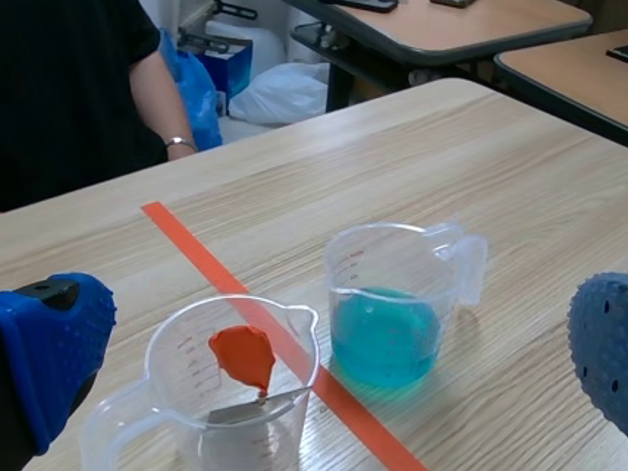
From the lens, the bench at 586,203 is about 621 mm away.
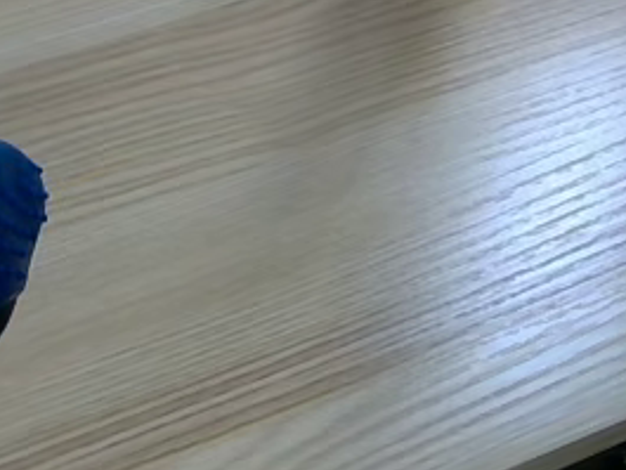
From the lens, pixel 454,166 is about 297 mm away.
